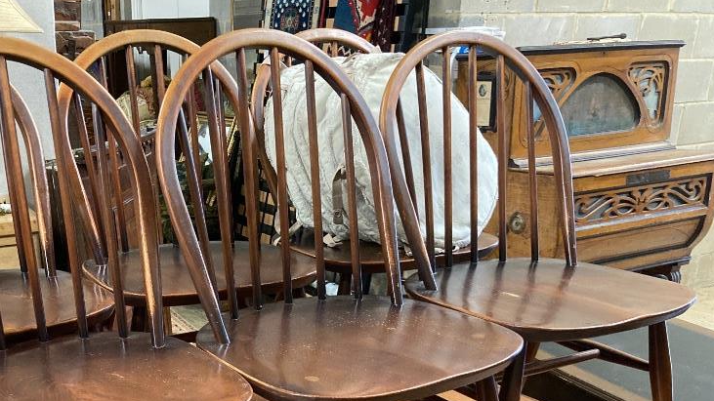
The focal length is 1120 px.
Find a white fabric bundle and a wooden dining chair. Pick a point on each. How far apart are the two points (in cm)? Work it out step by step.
White fabric bundle: at (334, 151), depth ≈ 182.0 cm
Wooden dining chair: at (322, 324), depth ≈ 146.1 cm
Gap across the image ≈ 30.0 cm
Depth gap = 182.0 - 146.1 = 35.9 cm
Straight-line distance = sqrt(gap across the image^2 + depth gap^2) = sqrt(30.0^2 + 35.9^2) = 46.8 cm
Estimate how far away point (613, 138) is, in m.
2.549
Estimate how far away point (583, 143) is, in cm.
251.4
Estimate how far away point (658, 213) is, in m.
2.464
